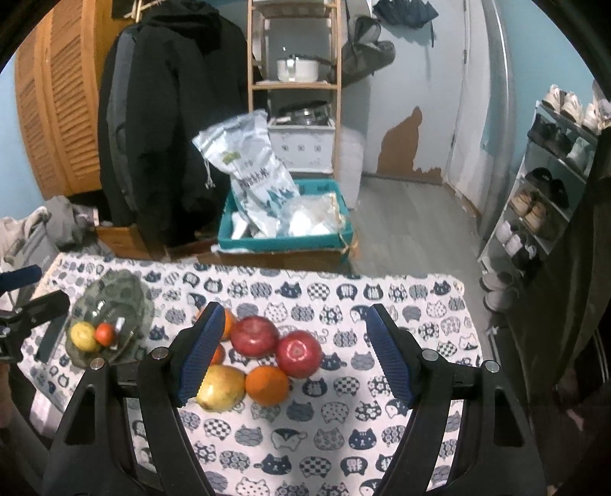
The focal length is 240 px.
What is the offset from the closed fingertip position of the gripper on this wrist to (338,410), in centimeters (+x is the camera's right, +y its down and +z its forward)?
(6.3, 20.5, 15.4)

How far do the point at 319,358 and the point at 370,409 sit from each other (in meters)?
0.12

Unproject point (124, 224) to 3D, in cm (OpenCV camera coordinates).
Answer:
(-61.9, -8.1, 68.8)

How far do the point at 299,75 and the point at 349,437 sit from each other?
91.7 cm

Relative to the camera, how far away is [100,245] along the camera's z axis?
2.835 feet

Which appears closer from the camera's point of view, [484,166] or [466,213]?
[484,166]

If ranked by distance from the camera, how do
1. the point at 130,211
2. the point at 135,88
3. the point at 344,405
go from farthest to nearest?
the point at 130,211
the point at 135,88
the point at 344,405

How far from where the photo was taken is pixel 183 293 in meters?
0.41

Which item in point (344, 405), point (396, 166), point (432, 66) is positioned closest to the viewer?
point (344, 405)

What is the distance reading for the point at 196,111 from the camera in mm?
535

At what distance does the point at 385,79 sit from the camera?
114.6cm

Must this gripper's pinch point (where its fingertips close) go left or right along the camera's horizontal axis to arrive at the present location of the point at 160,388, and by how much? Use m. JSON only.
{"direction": "left", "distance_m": 0.045}

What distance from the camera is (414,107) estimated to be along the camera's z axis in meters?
1.24

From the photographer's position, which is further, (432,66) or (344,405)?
(432,66)

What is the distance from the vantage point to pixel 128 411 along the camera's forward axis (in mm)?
228

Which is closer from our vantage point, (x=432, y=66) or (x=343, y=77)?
(x=343, y=77)

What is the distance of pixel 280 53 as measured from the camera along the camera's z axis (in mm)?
754

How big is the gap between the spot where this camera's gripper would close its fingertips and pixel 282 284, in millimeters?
312

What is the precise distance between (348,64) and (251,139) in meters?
0.44

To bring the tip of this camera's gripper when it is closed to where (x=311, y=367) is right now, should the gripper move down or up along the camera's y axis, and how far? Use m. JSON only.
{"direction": "down", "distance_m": 0.135}

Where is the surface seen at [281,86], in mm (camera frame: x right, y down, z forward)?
(-46, -518, 633)

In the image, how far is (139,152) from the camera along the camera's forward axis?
0.50 meters

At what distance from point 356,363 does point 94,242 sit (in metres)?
1.20

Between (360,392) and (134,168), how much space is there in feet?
2.42

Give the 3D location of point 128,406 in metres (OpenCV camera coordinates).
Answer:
(-0.263, 0.253, 0.235)

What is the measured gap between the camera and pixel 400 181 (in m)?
1.61

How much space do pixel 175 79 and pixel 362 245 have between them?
1.02 meters
